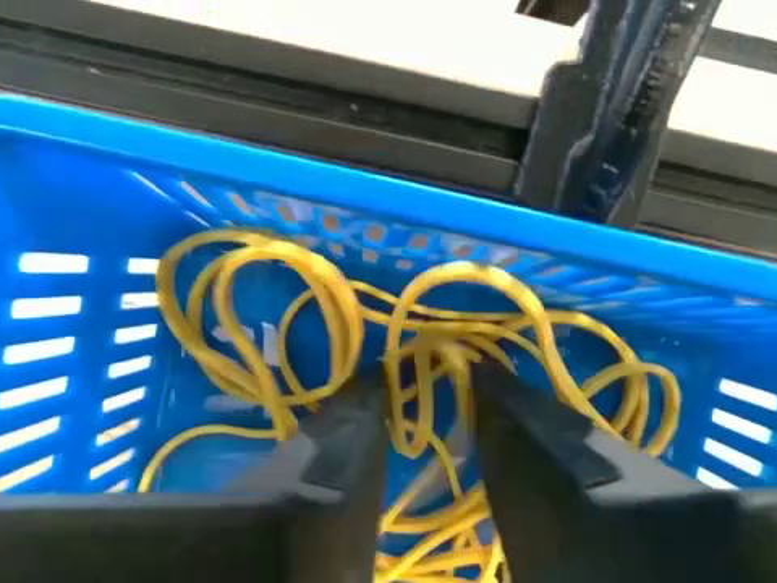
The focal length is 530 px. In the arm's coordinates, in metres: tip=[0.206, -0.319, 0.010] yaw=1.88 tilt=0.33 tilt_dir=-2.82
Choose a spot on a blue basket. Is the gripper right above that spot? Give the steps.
Blue basket: pixel (72, 188)
Where the gripper would land: (433, 374)
Gap right in the picture ≈ -0.057 m
Gap up in the picture ≈ 0.034 m
Picture right, in the arm's axes = (cos(yaw), sin(yaw)) = (cos(1.88), sin(1.88)) = (-0.304, 0.953)
Picture up, in the arm's axes = (-sin(yaw), cos(yaw)) = (-0.953, -0.304)
Move = gap right × picture right + gap up × picture up = -0.057 × (-0.304, 0.953) + 0.034 × (-0.953, -0.304) = (-0.015, -0.065) m
Goal = tip + move = (0.206, -0.319) + (-0.015, -0.065) = (0.191, -0.384) m
Length of the move = √((-0.015)² + (-0.065)²) = 0.067 m
Lined up (within 0.02 m)? 0.067 ≥ 0.02, so no
